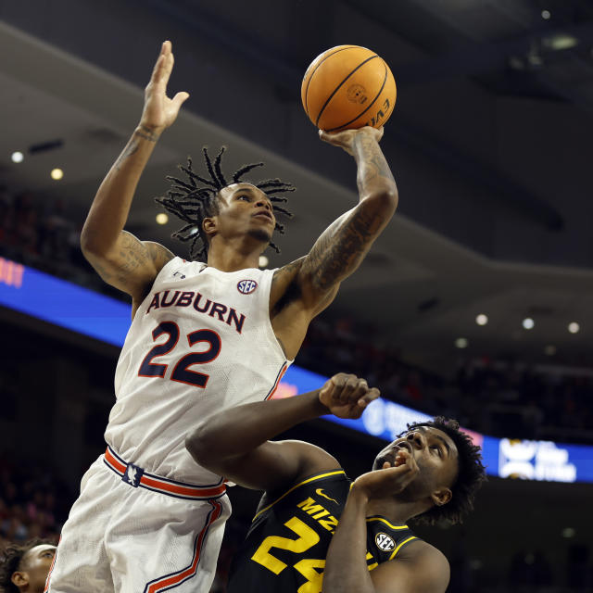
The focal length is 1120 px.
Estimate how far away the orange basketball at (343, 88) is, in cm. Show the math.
Edge pixels: (300, 89), (397, 90)
True span ≈ 28.3 cm
Apparent span = √((397 − 300)² + (90 − 89)²) = 97 px
Distance from the camera = focal length × true span ÷ apparent span = 1120 × 28.3 ÷ 97 = 326.8 cm
